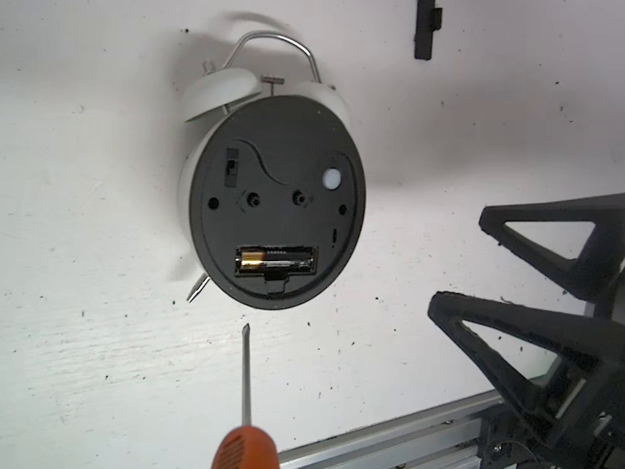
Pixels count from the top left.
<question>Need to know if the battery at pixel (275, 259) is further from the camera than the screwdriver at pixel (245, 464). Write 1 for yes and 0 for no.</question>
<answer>1</answer>
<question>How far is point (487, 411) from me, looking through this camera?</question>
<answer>48.7 centimeters</answer>
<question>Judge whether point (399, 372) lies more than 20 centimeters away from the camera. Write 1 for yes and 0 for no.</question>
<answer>1</answer>
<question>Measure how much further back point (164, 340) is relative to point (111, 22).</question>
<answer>4.1 centimeters</answer>
